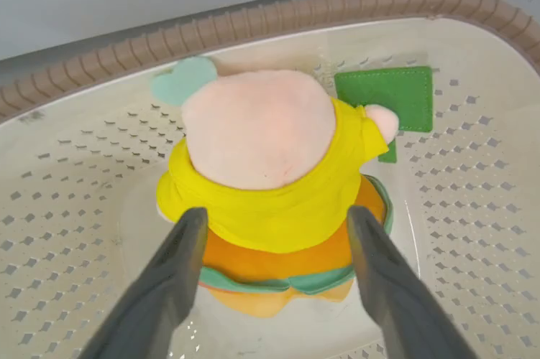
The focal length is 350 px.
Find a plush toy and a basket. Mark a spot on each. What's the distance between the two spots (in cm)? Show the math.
Plush toy: at (277, 146), depth ≈ 16.3 cm
Basket: at (27, 228), depth ≈ 20.2 cm
Difference across the image ≈ 15.2 cm
Depth difference = 20.2 - 16.3 = 3.9 cm
Distance = sqrt(difference across the image^2 + depth difference^2) = sqrt(15.2^2 + 3.9^2) = 15.7 cm
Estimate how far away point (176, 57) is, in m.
0.149
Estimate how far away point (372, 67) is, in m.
0.182
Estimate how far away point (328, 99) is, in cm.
17.6
